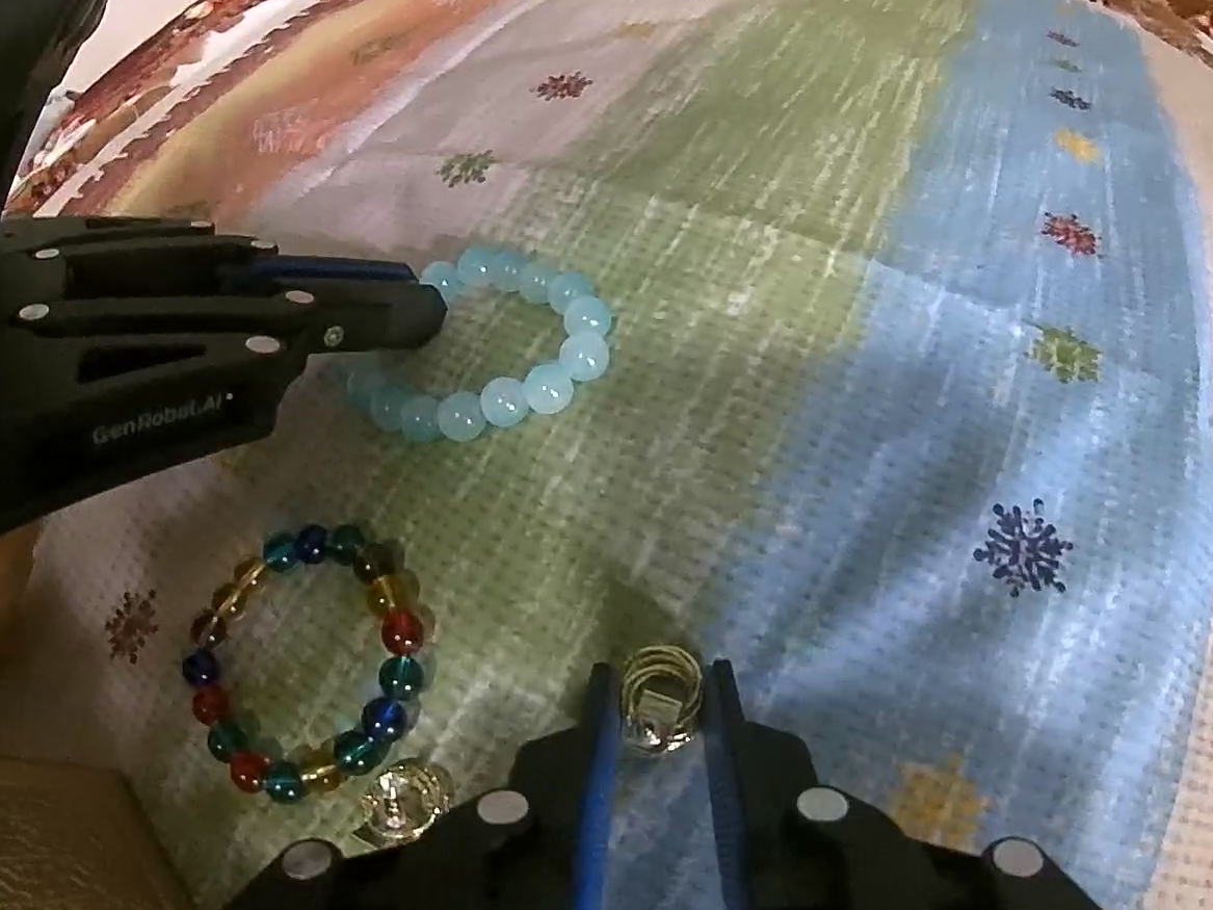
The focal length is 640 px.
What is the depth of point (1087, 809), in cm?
10.0
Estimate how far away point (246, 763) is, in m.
0.111
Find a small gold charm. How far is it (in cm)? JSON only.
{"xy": [656, 678], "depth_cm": 12.1}
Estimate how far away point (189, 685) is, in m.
0.120
